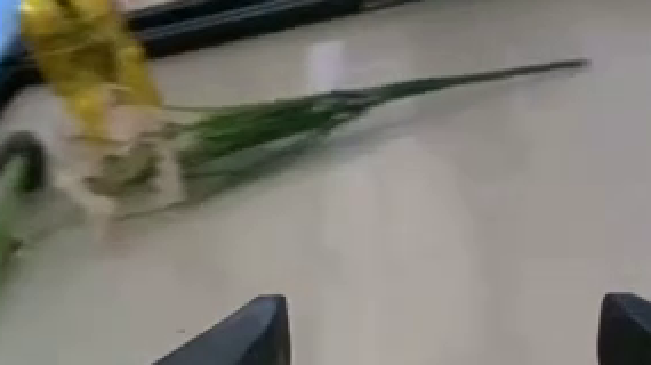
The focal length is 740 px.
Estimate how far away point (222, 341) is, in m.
0.089
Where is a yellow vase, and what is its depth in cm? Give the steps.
Location: (81, 44)
Edge pixels: (37, 63), (122, 19)
Span in the image = sqrt((122 - 37)^2 + (63 - 19)^2) = 96 px
Real span ≈ 6.4 cm
Distance from the camera = focal length * real span / span in the image = 740 * 6.4 / 96 = 49.3 cm
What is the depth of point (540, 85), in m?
0.446
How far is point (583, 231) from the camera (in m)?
0.343
